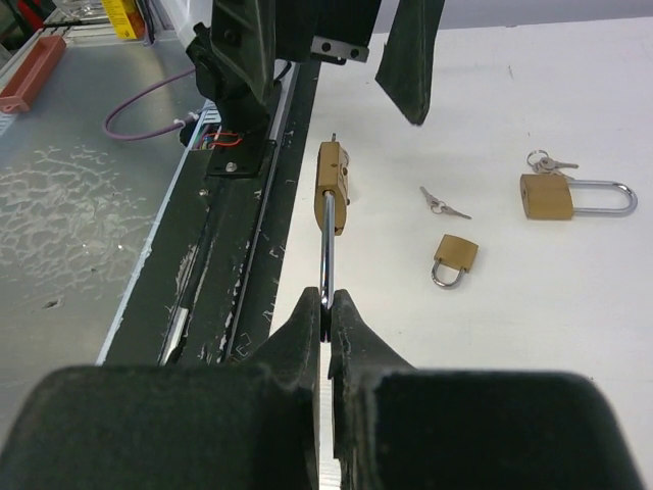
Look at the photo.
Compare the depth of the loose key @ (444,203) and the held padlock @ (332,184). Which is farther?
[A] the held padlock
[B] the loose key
[B] the loose key
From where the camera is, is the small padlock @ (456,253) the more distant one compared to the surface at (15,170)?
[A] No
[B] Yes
[A] No
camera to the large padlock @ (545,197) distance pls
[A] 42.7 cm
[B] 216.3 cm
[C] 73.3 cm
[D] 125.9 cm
[A] 42.7 cm
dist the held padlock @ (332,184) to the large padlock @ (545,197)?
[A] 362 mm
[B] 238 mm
[A] 362 mm
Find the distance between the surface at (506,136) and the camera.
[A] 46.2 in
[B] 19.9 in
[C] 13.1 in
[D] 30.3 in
[B] 19.9 in
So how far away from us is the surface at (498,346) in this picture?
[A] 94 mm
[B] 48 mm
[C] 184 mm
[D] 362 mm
[D] 362 mm
